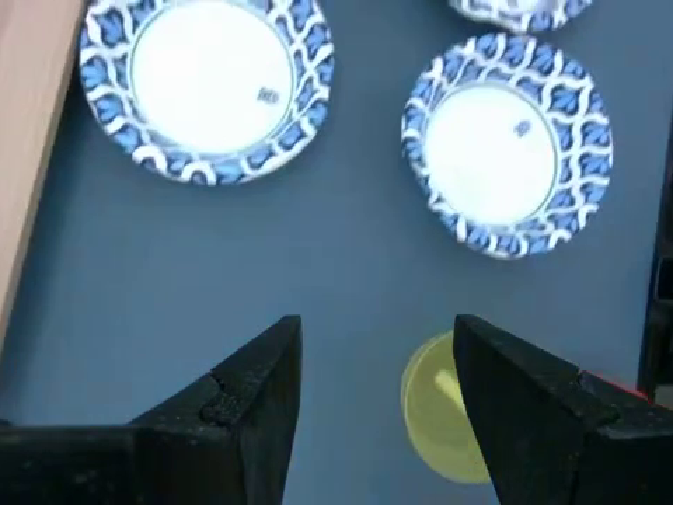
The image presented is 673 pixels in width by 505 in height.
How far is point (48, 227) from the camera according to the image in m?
0.36

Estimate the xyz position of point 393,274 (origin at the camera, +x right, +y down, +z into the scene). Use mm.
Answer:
(50, 19, 399)

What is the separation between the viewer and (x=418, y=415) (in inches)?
15.39

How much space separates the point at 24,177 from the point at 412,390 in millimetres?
341

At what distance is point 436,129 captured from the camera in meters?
0.40

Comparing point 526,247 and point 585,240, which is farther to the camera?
point 585,240

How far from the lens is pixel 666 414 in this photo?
0.06 m

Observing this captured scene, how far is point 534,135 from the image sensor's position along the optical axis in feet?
1.37

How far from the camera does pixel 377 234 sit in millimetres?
399

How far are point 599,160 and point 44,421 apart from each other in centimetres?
50.0

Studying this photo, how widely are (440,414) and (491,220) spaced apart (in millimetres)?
175

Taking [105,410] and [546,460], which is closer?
[546,460]

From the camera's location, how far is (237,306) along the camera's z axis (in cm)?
37.8

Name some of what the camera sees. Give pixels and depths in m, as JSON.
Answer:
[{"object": "yellow bowl", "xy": [436, 407], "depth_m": 0.394}]

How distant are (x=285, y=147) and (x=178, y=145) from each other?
0.297 ft

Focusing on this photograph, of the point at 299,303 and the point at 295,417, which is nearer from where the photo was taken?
the point at 295,417

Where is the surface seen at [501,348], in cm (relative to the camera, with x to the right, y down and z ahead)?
(3.1, 1.8, 8.5)

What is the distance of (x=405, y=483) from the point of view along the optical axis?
0.39 m
